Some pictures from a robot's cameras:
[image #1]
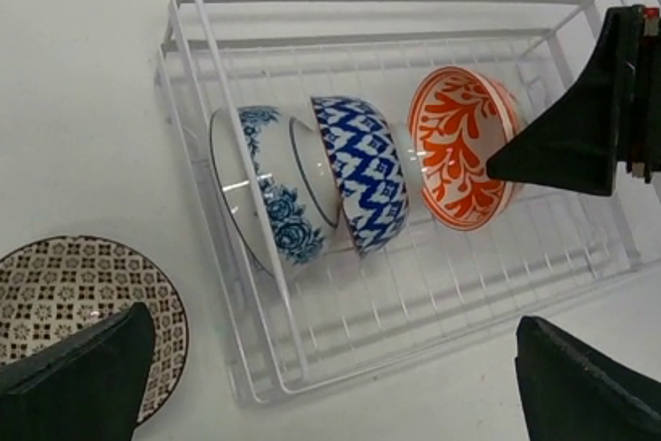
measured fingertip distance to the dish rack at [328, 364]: 13.6 inches
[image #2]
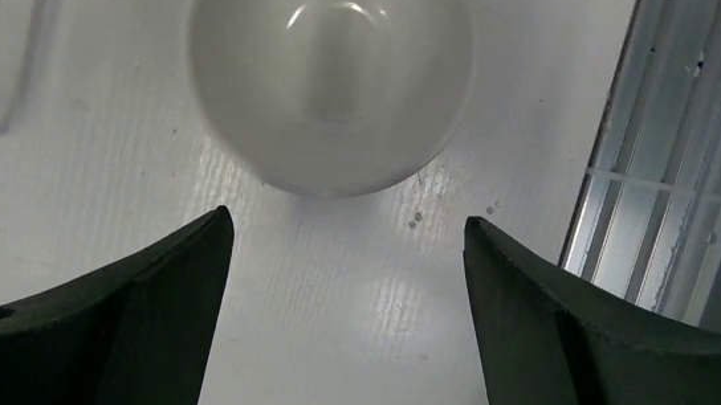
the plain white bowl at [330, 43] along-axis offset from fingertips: 5.2 inches
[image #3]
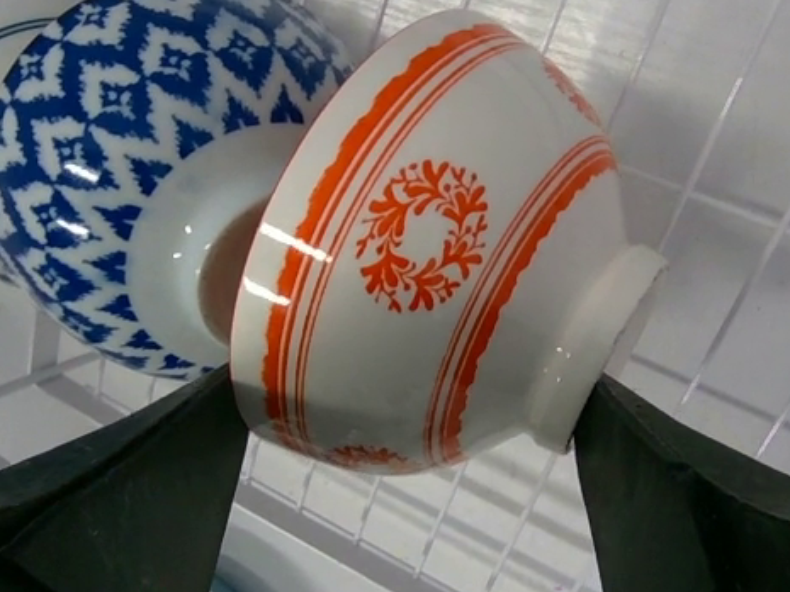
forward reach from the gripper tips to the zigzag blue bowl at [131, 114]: 1.5 inches
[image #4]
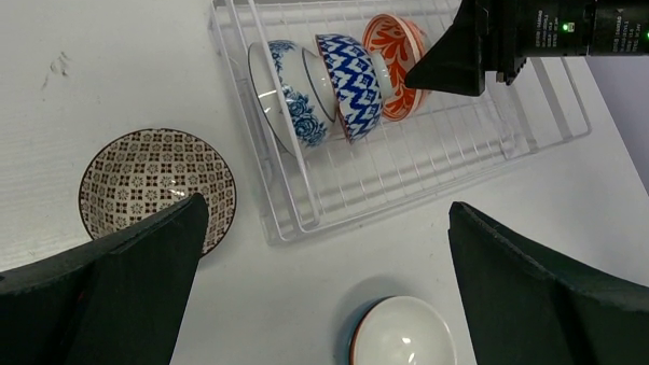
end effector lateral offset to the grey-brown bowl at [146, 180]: 6.9 inches left
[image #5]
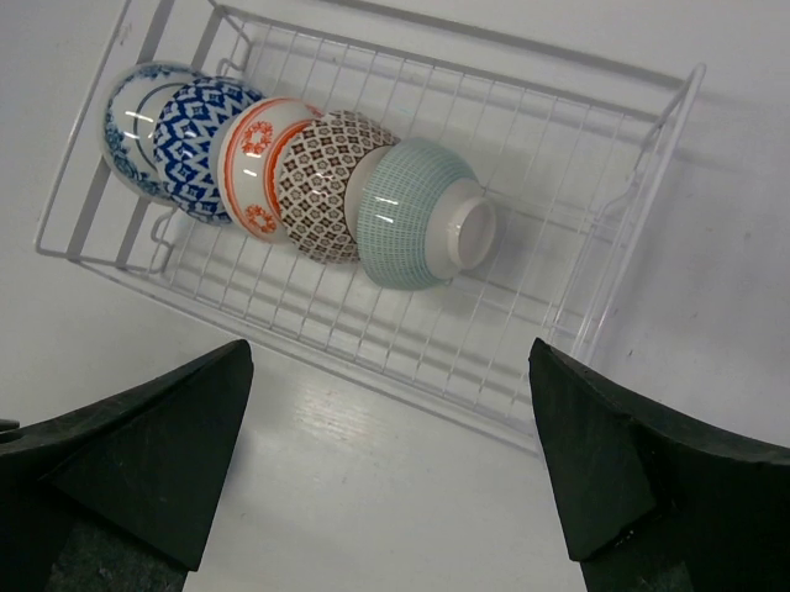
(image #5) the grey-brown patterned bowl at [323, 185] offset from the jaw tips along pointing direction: 6.9 inches
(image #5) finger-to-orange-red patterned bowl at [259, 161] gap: 9.0 inches
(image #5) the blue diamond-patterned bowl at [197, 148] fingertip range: 10.4 inches
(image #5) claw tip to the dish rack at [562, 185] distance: 12.8 inches
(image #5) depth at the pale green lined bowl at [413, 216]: 12.0 inches
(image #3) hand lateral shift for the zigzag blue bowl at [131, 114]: 2.3 inches left
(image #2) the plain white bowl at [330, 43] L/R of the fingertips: Left
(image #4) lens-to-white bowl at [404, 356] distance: 18.0 inches
